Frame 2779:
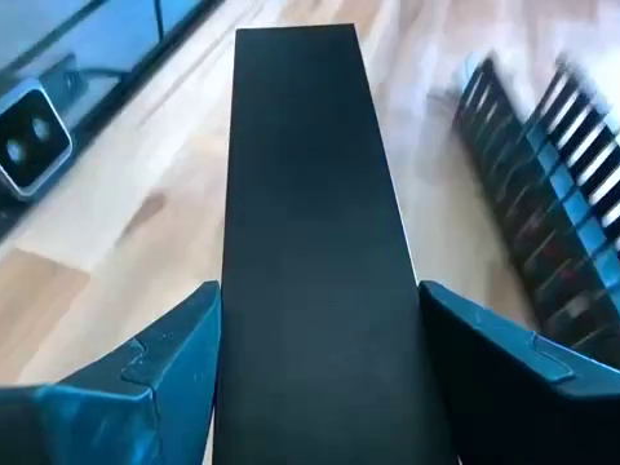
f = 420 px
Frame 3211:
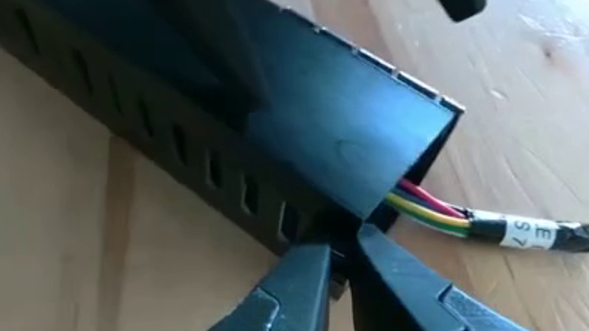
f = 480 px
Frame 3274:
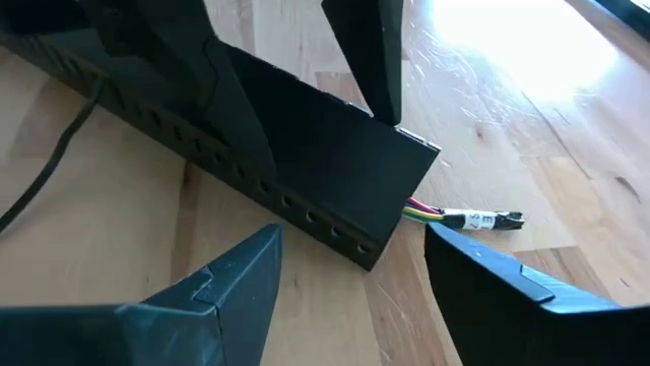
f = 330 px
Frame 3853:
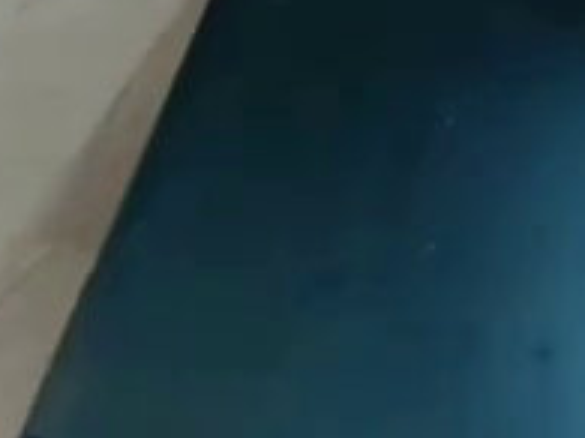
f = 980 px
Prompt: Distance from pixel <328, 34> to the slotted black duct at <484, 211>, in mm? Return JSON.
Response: {"answer_mm": 24}

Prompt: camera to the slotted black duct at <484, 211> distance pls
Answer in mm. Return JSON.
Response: {"answer_mm": 77}

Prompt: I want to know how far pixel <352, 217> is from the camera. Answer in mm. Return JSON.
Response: {"answer_mm": 76}

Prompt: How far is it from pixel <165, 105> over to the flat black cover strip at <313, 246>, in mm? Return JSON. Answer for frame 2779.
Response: {"answer_mm": 209}

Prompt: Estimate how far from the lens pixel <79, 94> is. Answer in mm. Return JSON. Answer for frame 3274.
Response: {"answer_mm": 207}

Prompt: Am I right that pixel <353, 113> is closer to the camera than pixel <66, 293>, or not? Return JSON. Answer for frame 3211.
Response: {"answer": true}

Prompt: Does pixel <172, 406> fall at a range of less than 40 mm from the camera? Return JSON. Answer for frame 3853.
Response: {"answer": false}

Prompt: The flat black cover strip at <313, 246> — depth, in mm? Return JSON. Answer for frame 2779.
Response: {"answer_mm": 107}

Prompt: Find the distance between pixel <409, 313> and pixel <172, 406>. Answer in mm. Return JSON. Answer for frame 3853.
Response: {"answer_mm": 18}

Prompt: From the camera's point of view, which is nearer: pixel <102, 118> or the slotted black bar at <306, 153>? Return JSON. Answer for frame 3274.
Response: {"answer": "slotted black bar at <306, 153>"}

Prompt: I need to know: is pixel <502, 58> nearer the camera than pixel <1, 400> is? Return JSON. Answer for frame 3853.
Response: {"answer": true}

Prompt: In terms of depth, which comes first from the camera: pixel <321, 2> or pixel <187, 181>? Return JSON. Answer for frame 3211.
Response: {"answer": "pixel <187, 181>"}

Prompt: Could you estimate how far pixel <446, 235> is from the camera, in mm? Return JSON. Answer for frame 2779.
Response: {"answer_mm": 223}

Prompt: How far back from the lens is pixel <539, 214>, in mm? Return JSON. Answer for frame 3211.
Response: {"answer_mm": 176}

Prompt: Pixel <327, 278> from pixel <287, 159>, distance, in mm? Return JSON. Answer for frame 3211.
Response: {"answer_mm": 39}

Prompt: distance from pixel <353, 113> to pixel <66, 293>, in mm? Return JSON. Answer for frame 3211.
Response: {"answer_mm": 98}

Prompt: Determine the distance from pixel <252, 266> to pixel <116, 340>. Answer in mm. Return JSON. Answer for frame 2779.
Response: {"answer_mm": 105}

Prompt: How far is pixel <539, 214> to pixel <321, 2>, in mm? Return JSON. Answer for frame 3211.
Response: {"answer_mm": 137}

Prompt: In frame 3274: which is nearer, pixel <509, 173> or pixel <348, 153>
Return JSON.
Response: {"answer": "pixel <348, 153>"}

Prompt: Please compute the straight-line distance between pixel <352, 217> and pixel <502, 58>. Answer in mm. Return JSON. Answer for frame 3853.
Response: {"answer_mm": 25}

